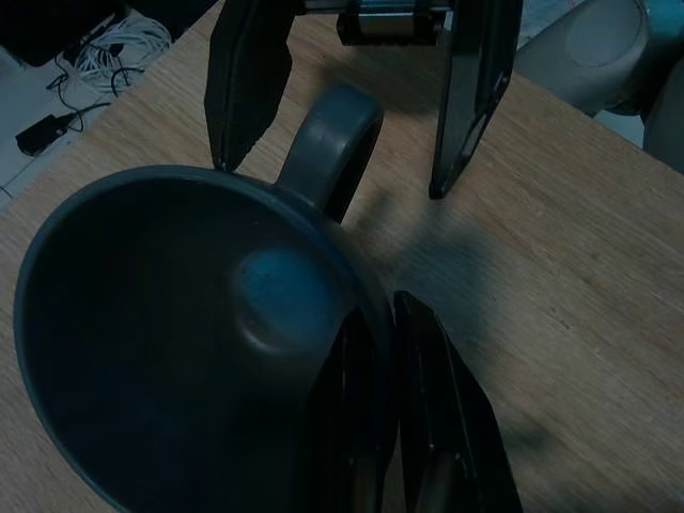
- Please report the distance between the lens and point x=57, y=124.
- About 973 millimeters.
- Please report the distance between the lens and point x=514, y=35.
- About 111 millimeters.
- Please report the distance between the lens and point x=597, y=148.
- About 227 millimeters.
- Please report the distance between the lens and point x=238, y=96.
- About 124 millimeters.
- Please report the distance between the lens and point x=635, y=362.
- About 201 millimeters.
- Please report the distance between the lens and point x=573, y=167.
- About 225 millimeters.
